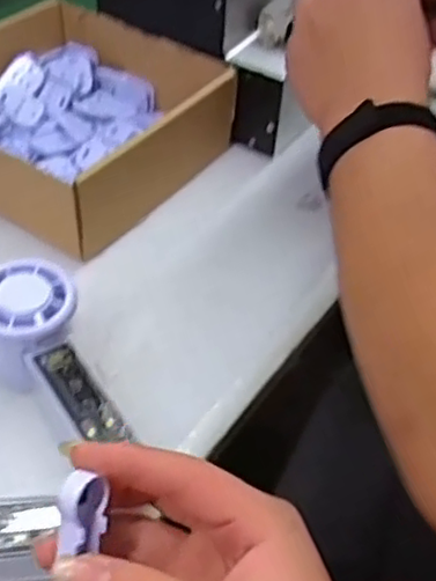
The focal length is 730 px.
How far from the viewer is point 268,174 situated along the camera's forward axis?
0.596 metres

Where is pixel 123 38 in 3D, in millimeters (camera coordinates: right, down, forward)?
(-81, -215, 628)

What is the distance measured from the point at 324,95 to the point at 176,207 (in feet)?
0.533

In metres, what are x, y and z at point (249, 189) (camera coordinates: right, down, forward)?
(0.025, -0.080, 0.581)

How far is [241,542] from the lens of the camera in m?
0.276

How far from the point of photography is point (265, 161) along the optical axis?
0.613 meters

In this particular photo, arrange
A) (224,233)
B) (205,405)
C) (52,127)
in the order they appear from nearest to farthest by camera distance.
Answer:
(205,405) < (224,233) < (52,127)

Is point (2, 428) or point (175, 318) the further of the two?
point (175, 318)

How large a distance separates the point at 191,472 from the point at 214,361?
183mm

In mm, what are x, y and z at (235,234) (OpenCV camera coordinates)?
(13, -41, 537)

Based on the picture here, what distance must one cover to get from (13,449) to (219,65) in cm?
34.6

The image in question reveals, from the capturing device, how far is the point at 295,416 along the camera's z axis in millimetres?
708

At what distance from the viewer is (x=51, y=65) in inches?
24.94

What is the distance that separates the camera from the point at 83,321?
480 millimetres

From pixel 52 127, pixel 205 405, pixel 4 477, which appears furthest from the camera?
pixel 52 127

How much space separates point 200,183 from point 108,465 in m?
0.352

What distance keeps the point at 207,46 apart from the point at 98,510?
421 millimetres

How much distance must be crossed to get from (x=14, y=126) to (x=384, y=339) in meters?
0.396

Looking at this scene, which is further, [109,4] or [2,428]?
[109,4]

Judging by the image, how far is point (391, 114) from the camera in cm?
40.5

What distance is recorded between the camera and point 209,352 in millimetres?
464

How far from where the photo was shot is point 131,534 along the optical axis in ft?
0.975
